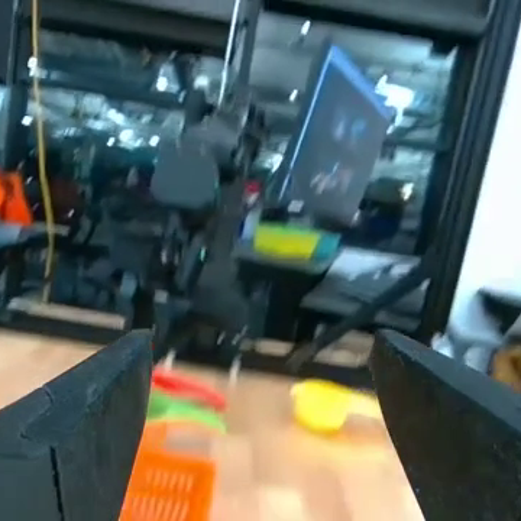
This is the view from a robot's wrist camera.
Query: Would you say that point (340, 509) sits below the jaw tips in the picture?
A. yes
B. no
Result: A
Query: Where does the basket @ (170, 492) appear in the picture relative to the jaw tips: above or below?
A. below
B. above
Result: A
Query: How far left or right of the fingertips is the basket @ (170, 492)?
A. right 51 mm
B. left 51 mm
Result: B
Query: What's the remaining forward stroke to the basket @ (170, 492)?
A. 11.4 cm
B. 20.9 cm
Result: B
